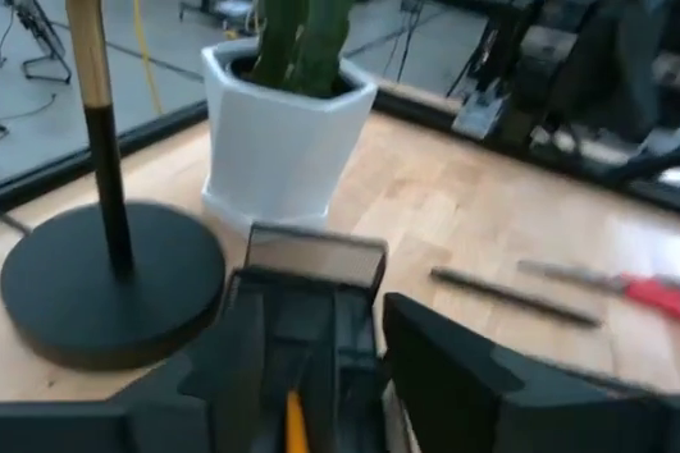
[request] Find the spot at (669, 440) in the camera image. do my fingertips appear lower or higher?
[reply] higher
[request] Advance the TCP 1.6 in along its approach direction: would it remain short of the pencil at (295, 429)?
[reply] yes
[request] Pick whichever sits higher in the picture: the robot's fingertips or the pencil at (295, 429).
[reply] the robot's fingertips
